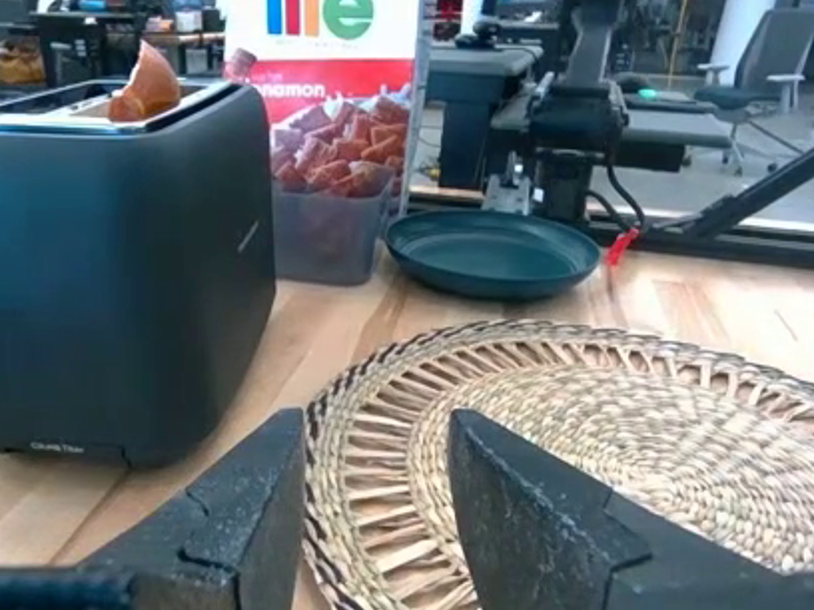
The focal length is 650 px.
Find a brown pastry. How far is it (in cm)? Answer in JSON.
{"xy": [144, 82], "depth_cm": 32.3}
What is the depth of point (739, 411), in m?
0.41
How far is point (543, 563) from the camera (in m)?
0.07
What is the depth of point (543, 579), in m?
0.07
